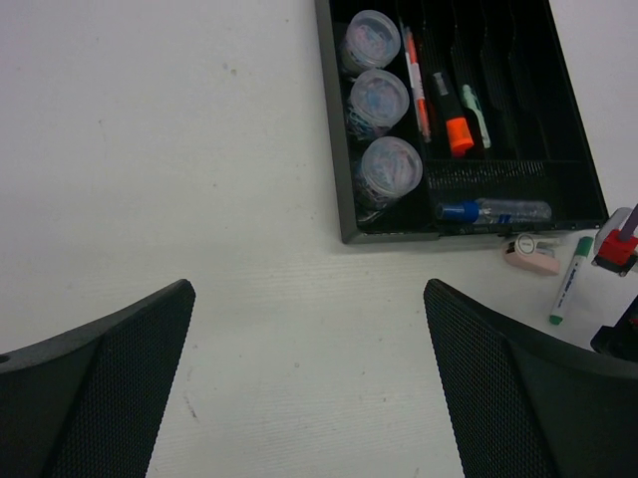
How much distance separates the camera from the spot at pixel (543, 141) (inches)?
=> 18.9
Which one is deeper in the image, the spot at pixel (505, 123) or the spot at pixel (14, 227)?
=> spot at pixel (505, 123)
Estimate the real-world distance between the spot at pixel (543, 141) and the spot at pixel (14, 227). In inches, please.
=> 22.5
